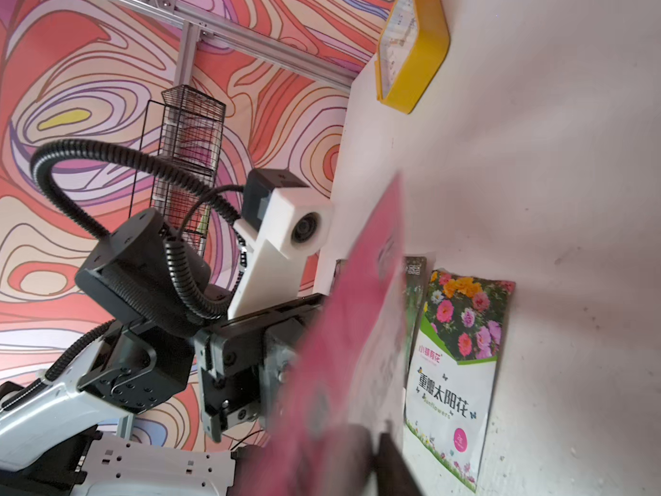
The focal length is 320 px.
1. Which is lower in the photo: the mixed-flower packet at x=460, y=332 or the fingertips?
The fingertips
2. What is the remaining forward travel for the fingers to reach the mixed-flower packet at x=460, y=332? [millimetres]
165 mm
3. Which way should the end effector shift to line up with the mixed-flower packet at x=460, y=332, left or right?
Right
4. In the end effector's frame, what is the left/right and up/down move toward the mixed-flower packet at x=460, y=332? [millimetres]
109 mm to the right, 82 mm down
